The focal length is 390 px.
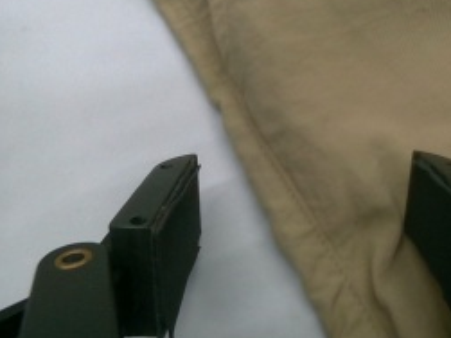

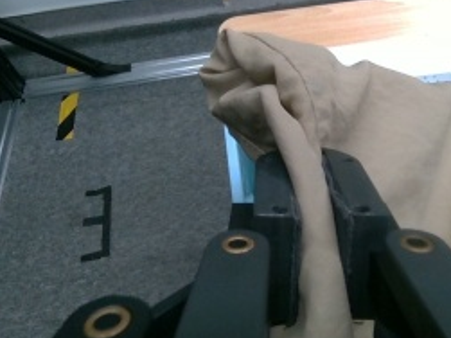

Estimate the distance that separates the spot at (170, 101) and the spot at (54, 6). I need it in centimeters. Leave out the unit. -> 55.2
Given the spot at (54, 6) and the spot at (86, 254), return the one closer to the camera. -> spot at (86, 254)
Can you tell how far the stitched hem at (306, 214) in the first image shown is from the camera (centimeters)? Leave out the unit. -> 9.2
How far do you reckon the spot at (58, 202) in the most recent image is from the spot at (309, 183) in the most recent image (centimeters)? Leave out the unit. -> 105.4
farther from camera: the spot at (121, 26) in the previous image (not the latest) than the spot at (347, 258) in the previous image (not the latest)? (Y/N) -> Y
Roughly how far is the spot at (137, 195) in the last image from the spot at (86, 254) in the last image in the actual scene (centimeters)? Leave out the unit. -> 18.2
